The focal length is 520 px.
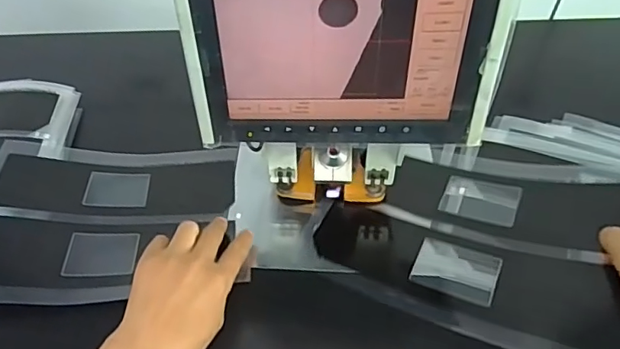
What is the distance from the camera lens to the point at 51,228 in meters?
0.515

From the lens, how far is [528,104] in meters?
1.288

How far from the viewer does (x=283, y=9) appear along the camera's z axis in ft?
1.109

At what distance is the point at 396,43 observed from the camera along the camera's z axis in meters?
0.355

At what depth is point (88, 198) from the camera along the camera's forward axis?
542mm

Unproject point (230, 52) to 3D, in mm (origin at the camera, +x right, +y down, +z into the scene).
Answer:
(-58, -88, 361)

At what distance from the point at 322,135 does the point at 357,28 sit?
0.304 feet

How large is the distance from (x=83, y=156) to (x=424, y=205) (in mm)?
394

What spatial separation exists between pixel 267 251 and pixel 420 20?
11.56 inches

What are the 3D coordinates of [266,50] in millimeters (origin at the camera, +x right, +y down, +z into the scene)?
(-32, -88, 361)

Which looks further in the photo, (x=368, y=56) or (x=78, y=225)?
(x=78, y=225)

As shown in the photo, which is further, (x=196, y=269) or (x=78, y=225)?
(x=78, y=225)

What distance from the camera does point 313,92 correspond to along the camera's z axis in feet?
1.263

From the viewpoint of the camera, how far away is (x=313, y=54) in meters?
0.361

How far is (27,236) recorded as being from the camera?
500 millimetres

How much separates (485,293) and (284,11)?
298mm

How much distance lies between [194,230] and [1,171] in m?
0.253

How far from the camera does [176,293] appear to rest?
40.9cm

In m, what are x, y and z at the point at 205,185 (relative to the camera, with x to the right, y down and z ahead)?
(-0.119, 0.013, 0.572)

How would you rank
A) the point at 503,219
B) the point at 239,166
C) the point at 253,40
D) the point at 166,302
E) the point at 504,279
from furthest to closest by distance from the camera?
1. the point at 239,166
2. the point at 503,219
3. the point at 504,279
4. the point at 166,302
5. the point at 253,40

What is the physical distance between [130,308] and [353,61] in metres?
0.257

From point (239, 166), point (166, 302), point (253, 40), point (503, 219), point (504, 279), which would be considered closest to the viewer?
point (253, 40)

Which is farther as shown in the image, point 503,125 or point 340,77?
point 503,125
